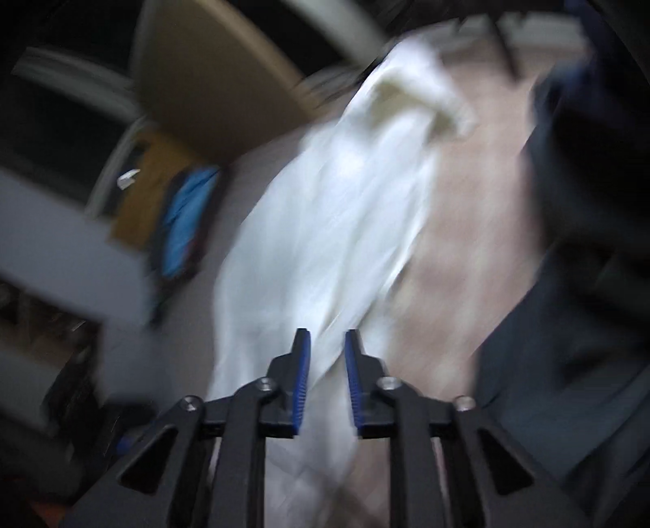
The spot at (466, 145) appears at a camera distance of 0.189 m.
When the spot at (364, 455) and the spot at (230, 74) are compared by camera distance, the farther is the spot at (230, 74).
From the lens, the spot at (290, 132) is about 0.420 m away.
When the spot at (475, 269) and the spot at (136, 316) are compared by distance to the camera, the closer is the spot at (475, 269).
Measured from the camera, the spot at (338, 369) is 0.193 m away.
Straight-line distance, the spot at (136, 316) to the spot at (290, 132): 0.779 m.
